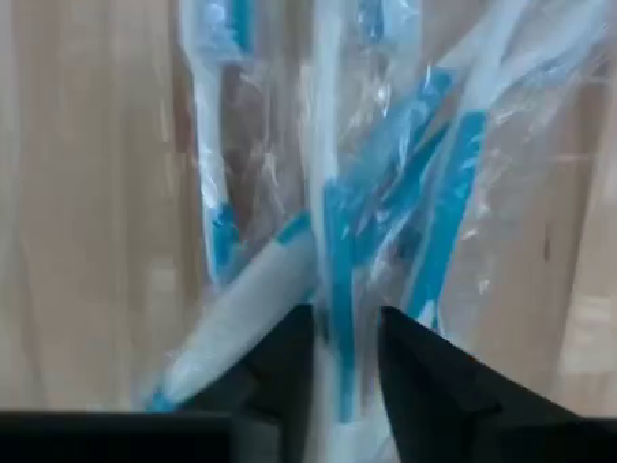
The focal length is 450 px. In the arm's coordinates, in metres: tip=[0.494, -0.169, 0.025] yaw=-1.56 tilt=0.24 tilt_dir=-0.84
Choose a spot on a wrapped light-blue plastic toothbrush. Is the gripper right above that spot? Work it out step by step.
Wrapped light-blue plastic toothbrush: pixel (337, 260)
Going straight down, the gripper lands at: (345, 319)
Error right in the picture ≈ -0.003 m
Error up in the picture ≈ 0.015 m
Picture right, in the arm's axes = (cos(yaw), sin(yaw)) = (cos(-1.56), sin(-1.56)) = (0.011, -1.000)
Picture up, in the arm's axes = (-sin(yaw), cos(yaw)) = (1.000, 0.011)
Move = error right * picture right + error up * picture up = -0.003 * (0.011, -1.000) + 0.015 * (1.000, 0.011) = (0.015, 0.003) m
New position = tip + move = (0.494, -0.169) + (0.015, 0.003) = (0.509, -0.166) m
Length of the move = sqrt(0.015^2 + 0.003^2) = 0.015 m
Lined up (within 0.02 m)? 0.015 < 0.02, so yes
